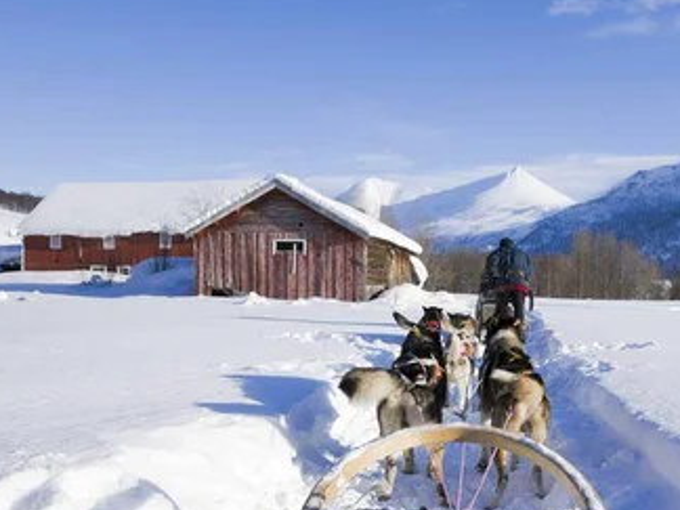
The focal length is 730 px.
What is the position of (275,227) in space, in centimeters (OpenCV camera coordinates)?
(-226, -99, 2756)

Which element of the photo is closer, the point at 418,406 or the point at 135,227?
the point at 418,406

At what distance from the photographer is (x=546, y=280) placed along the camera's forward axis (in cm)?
7359

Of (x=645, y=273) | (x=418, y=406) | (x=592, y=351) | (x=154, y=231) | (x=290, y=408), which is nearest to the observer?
(x=418, y=406)

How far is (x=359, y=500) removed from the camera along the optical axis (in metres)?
4.52

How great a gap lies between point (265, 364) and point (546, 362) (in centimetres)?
451

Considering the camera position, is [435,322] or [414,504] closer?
[414,504]

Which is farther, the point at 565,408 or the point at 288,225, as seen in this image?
the point at 288,225

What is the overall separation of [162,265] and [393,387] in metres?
35.8

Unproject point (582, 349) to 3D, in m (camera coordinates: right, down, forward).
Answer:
(3.93, 1.53, 11.47)

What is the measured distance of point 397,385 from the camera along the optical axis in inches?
223

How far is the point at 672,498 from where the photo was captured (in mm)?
4387

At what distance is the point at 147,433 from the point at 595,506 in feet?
11.5

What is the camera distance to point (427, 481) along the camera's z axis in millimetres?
5303

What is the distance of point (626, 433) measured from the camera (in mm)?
5921

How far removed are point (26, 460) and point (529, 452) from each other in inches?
114

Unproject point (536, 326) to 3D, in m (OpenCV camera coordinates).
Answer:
(4.82, 1.75, 17.52)

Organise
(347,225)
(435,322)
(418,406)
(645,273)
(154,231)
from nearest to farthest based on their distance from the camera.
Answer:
(418,406), (435,322), (347,225), (154,231), (645,273)

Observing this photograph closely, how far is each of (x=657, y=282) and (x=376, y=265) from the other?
176 ft

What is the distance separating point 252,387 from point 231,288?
66.4 ft

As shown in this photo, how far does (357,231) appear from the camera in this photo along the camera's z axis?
87.5ft

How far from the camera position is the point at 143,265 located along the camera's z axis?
4044cm

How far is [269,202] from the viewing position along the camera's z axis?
90.8 ft
